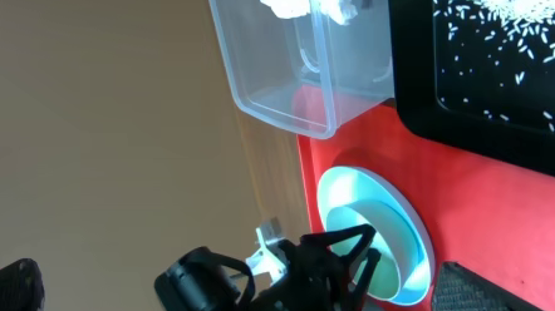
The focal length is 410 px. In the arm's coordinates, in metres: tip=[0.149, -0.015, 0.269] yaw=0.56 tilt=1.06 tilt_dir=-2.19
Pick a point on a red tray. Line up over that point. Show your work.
Red tray: pixel (540, 232)
Going straight down, the gripper lands: right of the image
Offset right in the image ≈ 0.011 m (as if seen from straight overhead; perspective puts the point's pixel left of the landing spot)
Offset up in the image ≈ -0.191 m
Image right, in the arm's axes = (cos(yaw), sin(yaw)) = (cos(0.56), sin(0.56)) = (0.847, 0.531)
Image up, in the arm's axes = (-sin(yaw), cos(yaw)) = (-0.531, 0.847)
Move = offset right · image right + offset up · image up = 0.011 · (0.847, 0.531) + (-0.191) · (-0.531, 0.847) = (0.111, -0.156) m
Goal = tip + move = (0.149, -0.015) + (0.111, -0.156) = (0.260, -0.171) m
Length of the move = √(0.111² + (-0.156)²) = 0.191 m
Lined up before moving (within 0.02 m)? 0.191 ≥ 0.02, so no
